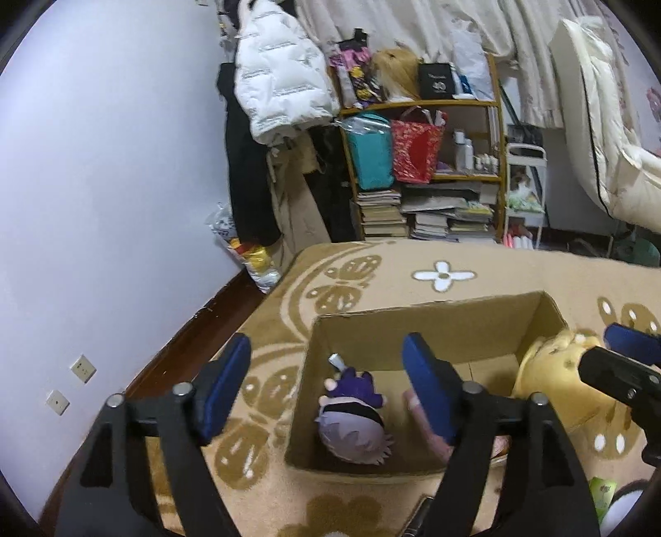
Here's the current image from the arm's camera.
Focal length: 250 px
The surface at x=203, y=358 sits 107.9 cm from the camera.
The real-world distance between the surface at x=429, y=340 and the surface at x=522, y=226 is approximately 122.8 cm.
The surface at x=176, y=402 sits 6.3 cm from the camera.
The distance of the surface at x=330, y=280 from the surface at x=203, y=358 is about 92.8 cm.
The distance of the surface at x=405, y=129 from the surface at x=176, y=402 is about 103.4 cm.
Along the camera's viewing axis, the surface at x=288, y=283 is 54.6 cm out.
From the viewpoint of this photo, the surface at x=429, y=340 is 24.7 cm away.
